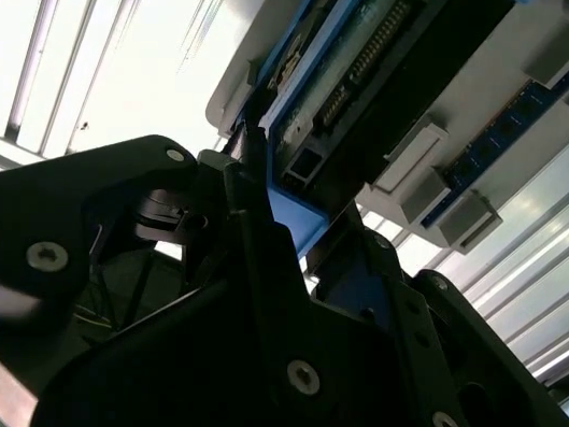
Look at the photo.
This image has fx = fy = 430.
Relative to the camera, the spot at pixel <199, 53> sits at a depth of 248 mm.
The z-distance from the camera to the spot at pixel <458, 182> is 272 mm.
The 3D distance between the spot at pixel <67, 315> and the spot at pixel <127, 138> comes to 236 mm.
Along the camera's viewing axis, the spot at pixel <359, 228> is 129 mm out.
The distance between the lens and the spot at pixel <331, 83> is 115 mm.
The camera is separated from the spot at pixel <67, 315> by 64 mm.
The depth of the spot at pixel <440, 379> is 80 mm.
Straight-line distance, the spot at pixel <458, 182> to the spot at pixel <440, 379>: 215 mm.
